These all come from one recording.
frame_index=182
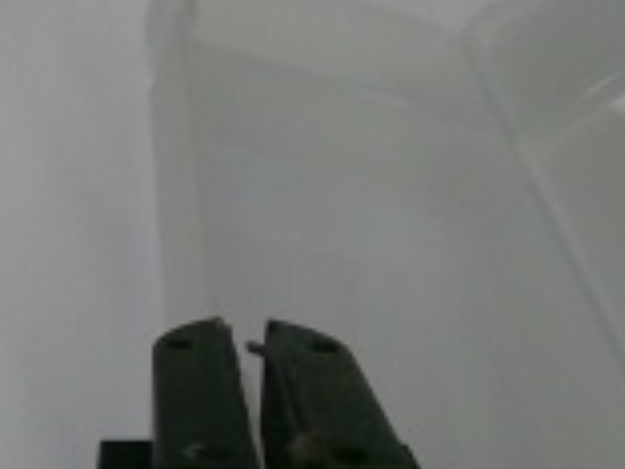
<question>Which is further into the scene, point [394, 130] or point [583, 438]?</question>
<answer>point [394, 130]</answer>
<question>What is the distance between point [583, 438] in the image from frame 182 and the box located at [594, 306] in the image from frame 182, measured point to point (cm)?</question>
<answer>3.4</answer>
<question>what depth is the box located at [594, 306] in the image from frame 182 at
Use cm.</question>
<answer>17.5</answer>
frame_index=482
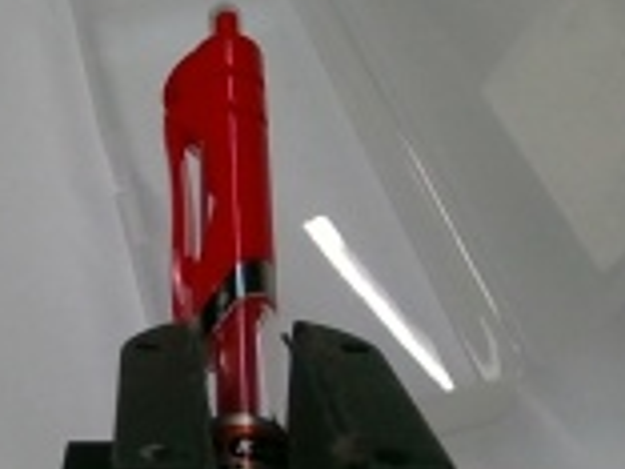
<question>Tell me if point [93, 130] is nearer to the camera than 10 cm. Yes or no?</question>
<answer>No</answer>
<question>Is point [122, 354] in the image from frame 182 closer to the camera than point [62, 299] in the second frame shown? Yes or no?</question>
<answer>Yes</answer>
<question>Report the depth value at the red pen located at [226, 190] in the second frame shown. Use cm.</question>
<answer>11.8</answer>
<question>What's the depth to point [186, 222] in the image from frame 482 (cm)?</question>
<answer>12.6</answer>
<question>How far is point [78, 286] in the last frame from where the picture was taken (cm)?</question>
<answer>21.7</answer>
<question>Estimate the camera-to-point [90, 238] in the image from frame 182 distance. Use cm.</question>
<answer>18.5</answer>
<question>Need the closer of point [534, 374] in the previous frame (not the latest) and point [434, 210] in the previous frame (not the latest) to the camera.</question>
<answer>point [534, 374] in the previous frame (not the latest)</answer>
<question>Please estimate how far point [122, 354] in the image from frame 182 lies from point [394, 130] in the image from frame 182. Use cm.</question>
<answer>7.6</answer>
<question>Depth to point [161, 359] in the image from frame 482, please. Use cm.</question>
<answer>9.1</answer>
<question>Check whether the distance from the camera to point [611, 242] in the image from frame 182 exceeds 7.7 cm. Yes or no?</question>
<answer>Yes</answer>
